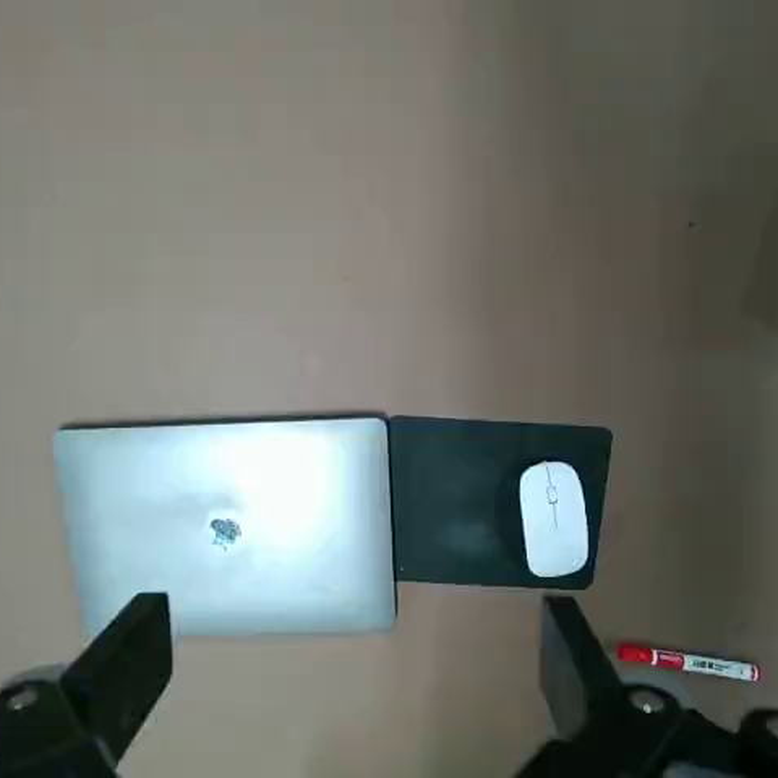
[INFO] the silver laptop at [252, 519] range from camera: 58.3 centimeters.
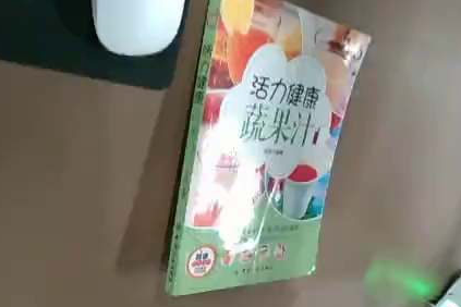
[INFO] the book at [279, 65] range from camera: 34.2 centimeters.
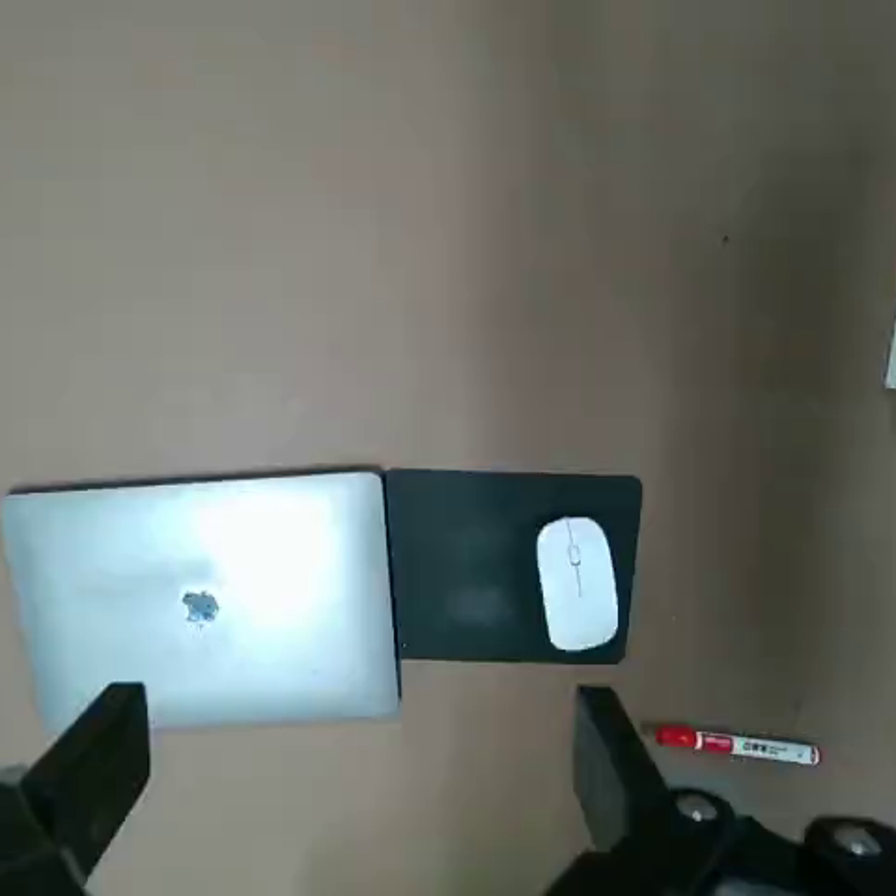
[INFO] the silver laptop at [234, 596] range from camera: 58.4 centimeters.
